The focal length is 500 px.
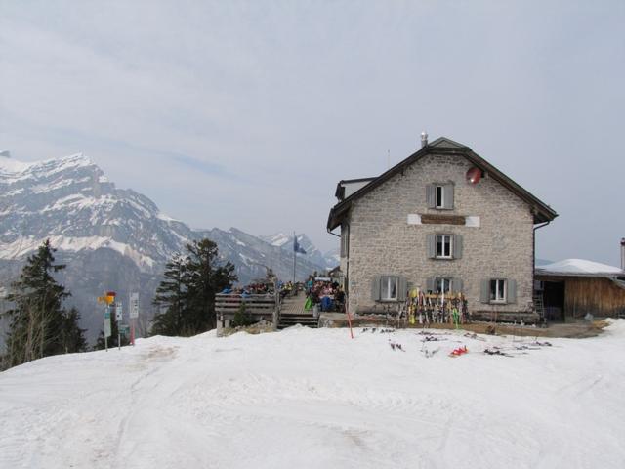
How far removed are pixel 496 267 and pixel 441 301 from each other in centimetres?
332

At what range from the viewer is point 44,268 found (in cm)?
3897

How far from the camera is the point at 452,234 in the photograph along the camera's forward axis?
913 inches

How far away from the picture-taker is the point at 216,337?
2239 centimetres

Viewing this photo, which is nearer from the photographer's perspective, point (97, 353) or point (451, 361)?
point (451, 361)

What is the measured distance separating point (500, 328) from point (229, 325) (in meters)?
12.2

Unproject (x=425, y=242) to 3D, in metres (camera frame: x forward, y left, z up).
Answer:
(23.11, -5.18, -0.38)

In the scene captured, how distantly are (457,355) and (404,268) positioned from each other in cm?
854

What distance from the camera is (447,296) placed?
22.2 metres

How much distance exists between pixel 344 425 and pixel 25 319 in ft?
105

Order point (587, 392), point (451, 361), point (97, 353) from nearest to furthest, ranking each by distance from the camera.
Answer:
point (587, 392) < point (451, 361) < point (97, 353)

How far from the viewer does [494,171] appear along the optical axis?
23.1 meters

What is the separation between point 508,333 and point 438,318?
3.14m

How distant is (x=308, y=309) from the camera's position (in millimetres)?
26578

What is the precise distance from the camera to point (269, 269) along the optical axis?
120 ft

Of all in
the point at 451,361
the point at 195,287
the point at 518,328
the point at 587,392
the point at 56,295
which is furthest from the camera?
the point at 195,287

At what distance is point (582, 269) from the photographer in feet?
85.3

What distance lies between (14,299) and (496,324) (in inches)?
1002

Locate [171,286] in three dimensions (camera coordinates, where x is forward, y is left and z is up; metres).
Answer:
(46.84, 13.13, -4.86)

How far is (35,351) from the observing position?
31.8m

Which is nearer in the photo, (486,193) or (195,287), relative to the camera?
(486,193)

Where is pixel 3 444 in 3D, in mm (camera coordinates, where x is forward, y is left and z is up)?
(7484, 4596, -3115)

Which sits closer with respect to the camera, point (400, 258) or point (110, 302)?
point (110, 302)
